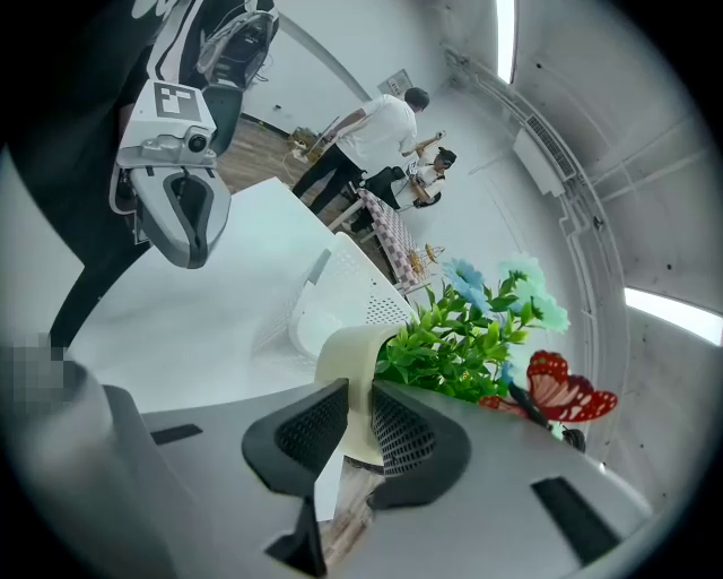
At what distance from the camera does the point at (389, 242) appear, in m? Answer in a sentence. It's roughly 1.43 metres from the lens.
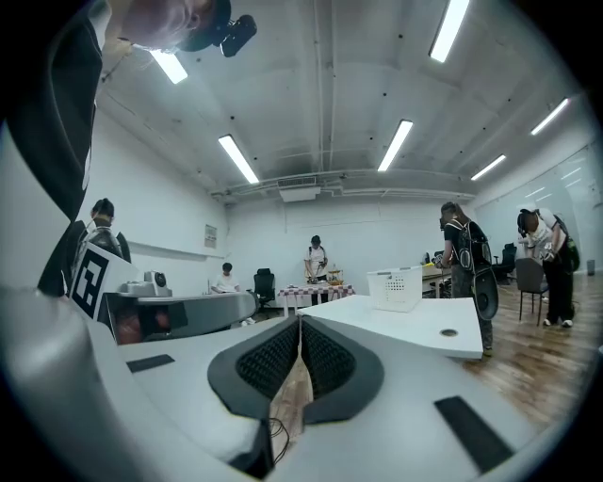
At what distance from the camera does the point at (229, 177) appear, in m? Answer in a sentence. It's roughly 3.08 metres from the lens.
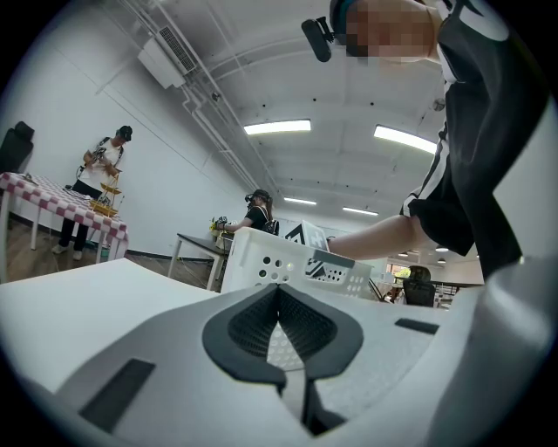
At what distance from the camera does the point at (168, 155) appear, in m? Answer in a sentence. It's roughly 1.90 metres from the lens.
